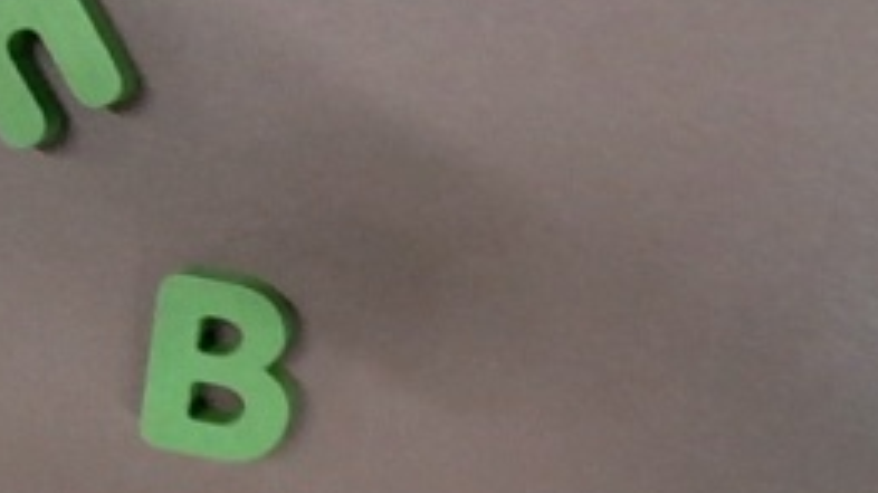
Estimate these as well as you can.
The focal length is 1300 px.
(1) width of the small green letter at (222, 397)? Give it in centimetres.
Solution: around 2.4 cm
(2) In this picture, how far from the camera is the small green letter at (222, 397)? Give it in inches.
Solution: around 8.9 in
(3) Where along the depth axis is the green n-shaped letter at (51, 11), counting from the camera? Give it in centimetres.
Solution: around 20.8 cm
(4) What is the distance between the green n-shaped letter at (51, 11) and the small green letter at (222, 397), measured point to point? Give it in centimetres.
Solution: around 7.1 cm
